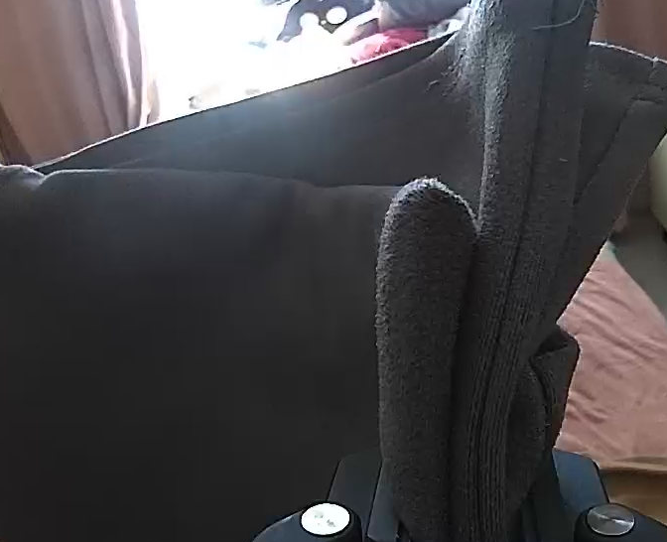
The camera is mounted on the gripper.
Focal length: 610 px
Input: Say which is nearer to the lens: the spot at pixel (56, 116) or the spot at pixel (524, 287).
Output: The spot at pixel (524, 287) is nearer.
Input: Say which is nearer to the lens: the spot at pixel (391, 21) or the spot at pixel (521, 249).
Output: The spot at pixel (521, 249) is nearer.
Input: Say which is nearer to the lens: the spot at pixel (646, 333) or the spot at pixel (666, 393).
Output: The spot at pixel (666, 393) is nearer.
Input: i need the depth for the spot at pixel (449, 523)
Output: The camera is 9.1 centimetres from the spot at pixel (449, 523).
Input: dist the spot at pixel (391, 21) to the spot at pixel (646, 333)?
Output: My estimate is 149.0 centimetres.
